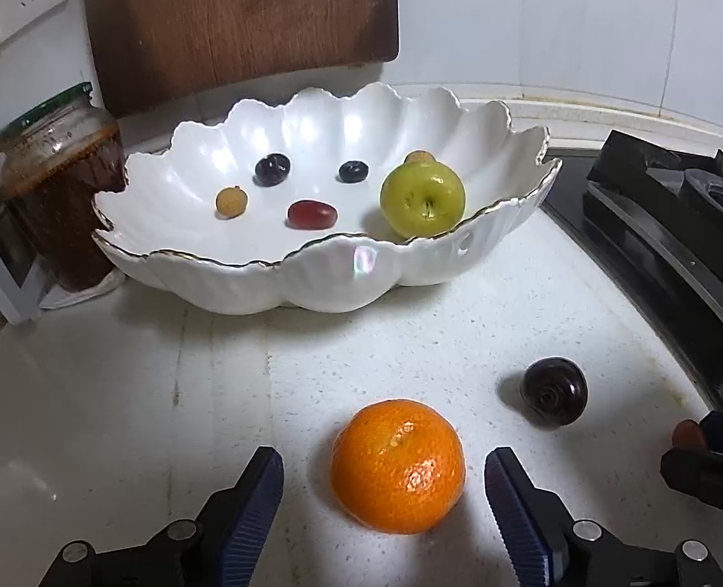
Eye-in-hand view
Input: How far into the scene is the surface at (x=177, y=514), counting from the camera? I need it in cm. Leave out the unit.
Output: 12.8
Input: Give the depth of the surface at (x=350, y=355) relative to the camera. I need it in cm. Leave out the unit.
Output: 18.4
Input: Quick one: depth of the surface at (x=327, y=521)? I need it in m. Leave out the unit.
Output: 0.125
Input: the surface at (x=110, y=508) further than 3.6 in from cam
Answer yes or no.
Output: Yes
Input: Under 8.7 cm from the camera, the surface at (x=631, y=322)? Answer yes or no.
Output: No
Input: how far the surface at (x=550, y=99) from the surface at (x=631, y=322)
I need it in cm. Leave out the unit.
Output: 33.7
